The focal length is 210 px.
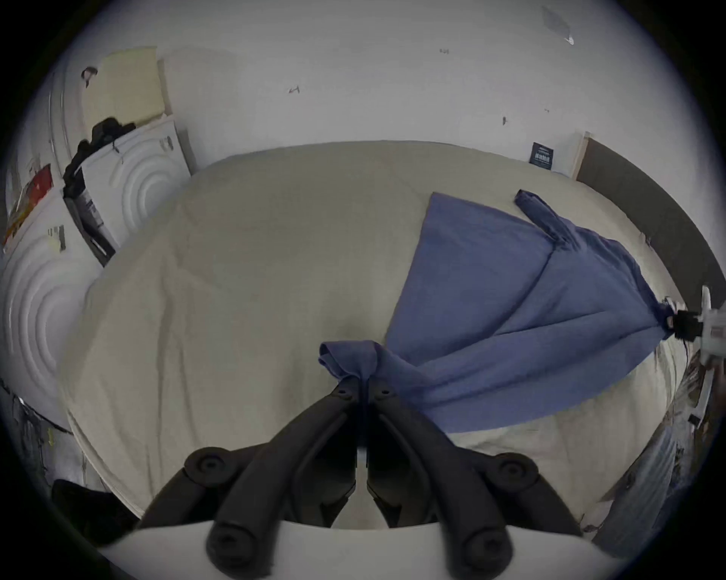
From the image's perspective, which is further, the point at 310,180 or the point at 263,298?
the point at 310,180

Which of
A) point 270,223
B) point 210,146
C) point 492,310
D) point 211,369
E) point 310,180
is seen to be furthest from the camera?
point 210,146

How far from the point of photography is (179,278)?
24.1 centimetres

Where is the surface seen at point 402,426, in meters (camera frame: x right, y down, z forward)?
(0.014, 0.049, 0.067)

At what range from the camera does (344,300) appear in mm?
215

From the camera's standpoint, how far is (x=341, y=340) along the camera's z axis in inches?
7.40

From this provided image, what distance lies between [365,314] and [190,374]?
193mm

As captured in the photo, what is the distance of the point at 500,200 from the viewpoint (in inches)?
14.57

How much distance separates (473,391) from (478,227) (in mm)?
240

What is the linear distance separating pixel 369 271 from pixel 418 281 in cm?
5.5

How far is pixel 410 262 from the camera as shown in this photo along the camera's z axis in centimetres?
24.8

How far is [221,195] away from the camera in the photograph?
422mm

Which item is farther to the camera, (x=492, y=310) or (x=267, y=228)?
(x=267, y=228)

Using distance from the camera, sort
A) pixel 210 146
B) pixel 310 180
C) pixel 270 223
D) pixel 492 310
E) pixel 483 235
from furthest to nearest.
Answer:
pixel 210 146, pixel 310 180, pixel 270 223, pixel 483 235, pixel 492 310

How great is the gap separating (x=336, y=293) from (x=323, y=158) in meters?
0.539

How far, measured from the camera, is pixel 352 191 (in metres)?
0.372

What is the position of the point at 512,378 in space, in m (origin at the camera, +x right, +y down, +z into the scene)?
(0.130, 0.076, 0.149)

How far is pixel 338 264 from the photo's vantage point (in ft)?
0.809

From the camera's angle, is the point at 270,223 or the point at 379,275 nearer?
the point at 379,275

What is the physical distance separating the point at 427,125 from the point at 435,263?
0.898m

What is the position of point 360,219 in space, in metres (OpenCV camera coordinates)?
(-0.005, -0.105, 0.305)

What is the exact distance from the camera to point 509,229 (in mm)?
281

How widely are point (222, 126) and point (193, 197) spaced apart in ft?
2.005
